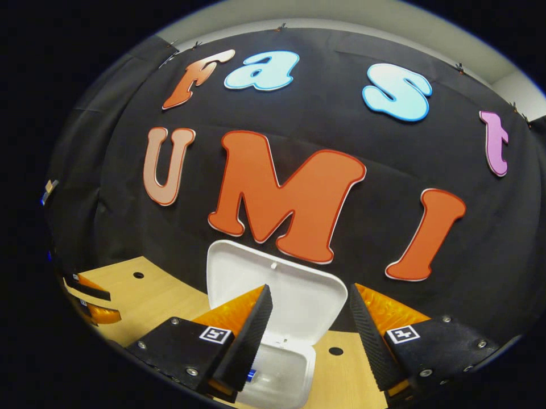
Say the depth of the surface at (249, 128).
40.2 centimeters
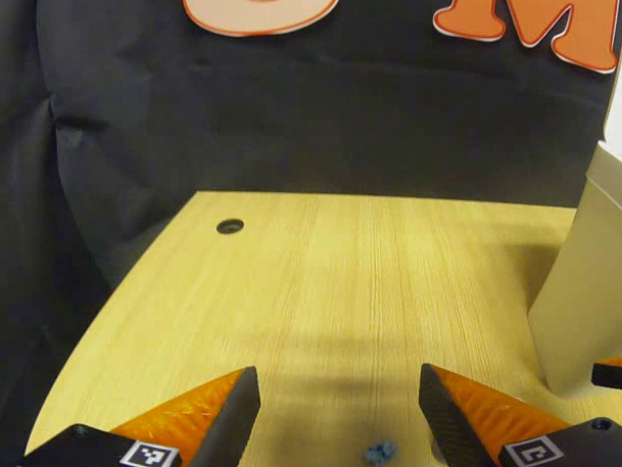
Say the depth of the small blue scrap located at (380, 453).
17.7 centimeters
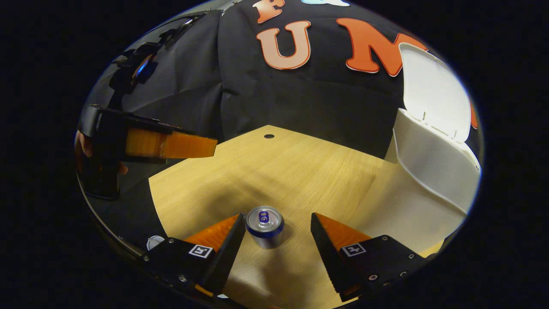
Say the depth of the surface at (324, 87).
44.4 centimeters
